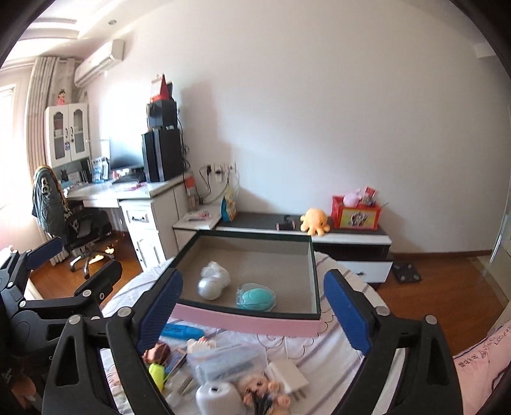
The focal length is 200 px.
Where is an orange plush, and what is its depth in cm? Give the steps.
Location: (315, 219)
Edges: (315, 208), (315, 233)
Size in pixels = 233 - 208 = 25 px
True size ≈ 15.5 cm
Distance from the camera = focal length * true size / size in pixels = 200 * 15.5 / 25 = 124.0 cm
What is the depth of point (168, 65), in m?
1.177
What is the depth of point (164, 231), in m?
1.196
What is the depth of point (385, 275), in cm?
110.3
